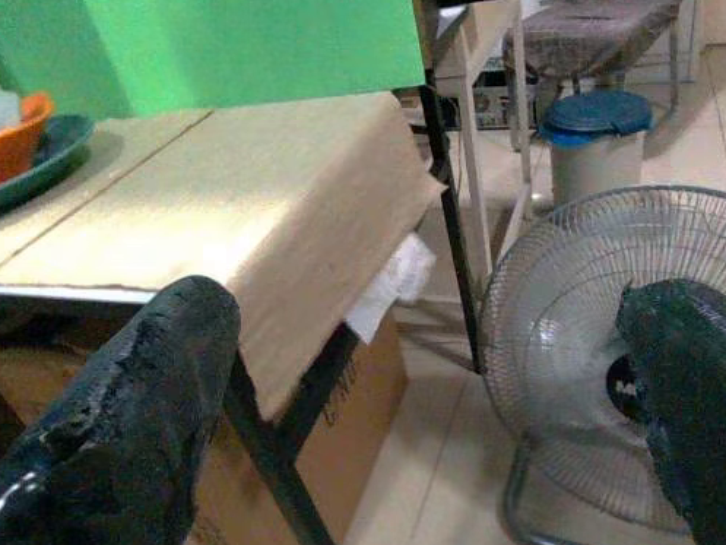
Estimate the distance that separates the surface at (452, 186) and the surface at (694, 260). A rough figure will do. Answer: I get 12 inches.
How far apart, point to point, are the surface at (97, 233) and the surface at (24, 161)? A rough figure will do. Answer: I get 7 inches.
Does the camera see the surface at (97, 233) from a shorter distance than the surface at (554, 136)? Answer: Yes
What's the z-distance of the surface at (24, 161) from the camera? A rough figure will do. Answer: Somewhere near 22 inches.
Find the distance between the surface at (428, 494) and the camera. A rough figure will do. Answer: It's roughly 37 inches from the lens.
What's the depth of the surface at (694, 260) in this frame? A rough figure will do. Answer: Somewhere near 25 inches.
